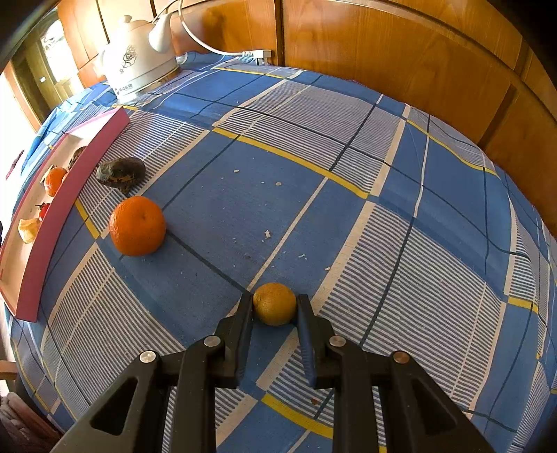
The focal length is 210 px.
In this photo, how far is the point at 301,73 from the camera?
10.09 inches

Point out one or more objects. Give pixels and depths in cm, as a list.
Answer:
- loose orange (138,225): 11.5 cm
- tablecloth (348,216): 14.7 cm

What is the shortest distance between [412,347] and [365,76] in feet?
1.213

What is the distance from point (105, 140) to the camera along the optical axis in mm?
189

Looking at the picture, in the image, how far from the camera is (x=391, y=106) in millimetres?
209

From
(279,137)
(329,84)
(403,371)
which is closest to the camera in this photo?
(403,371)

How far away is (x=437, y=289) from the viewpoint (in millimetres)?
121

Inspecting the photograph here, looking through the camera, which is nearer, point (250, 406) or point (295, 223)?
point (250, 406)

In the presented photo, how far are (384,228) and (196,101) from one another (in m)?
0.270

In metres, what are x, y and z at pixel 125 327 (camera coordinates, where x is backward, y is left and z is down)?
(-0.113, 0.103, 0.058)

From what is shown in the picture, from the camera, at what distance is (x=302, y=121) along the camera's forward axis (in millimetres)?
196

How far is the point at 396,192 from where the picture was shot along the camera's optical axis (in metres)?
0.154

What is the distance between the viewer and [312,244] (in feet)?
0.455

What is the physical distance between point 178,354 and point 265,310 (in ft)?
0.165

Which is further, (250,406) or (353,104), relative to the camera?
(353,104)

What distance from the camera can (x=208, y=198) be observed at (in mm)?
158

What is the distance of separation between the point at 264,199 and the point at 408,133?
19.3 cm

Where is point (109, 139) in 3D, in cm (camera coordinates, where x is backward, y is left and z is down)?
(-19.6, 21.8, -13.7)
